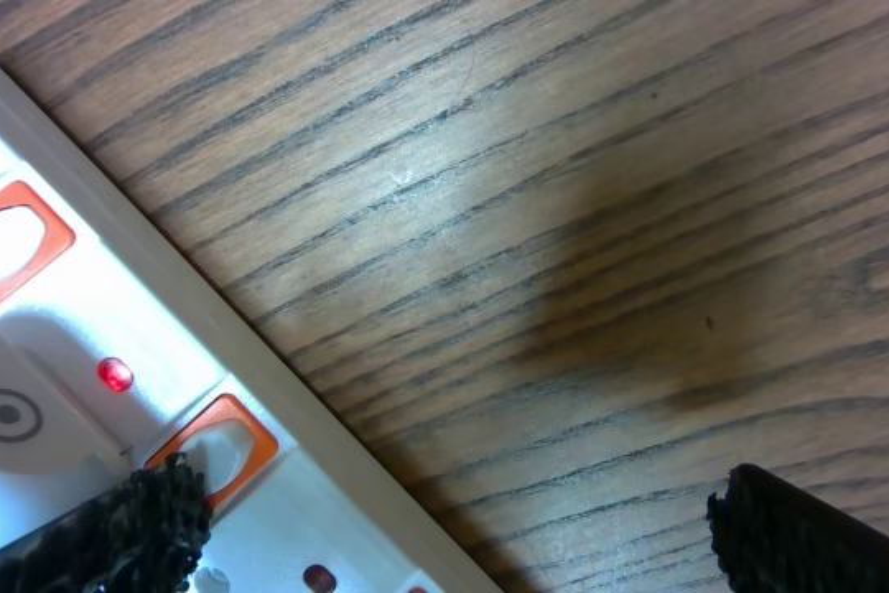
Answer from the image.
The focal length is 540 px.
The gripper's remaining advance to be level with the white elongated power strip near 104,353 is 11 mm.
The off-center distance of the white elongated power strip near 104,353 from the gripper centerline is 66 mm left.
